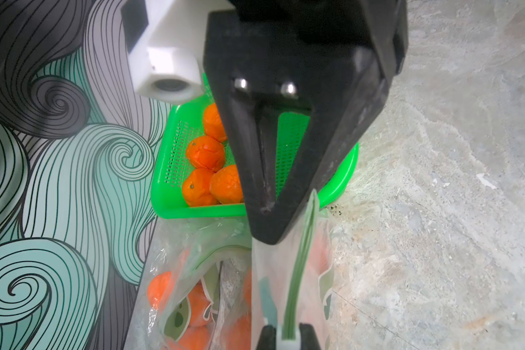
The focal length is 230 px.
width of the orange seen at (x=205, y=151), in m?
About 0.07 m.
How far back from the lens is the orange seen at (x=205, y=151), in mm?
About 436 mm.
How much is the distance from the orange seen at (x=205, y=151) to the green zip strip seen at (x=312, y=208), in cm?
About 39 cm.
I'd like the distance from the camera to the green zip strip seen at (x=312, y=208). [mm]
About 97 mm.
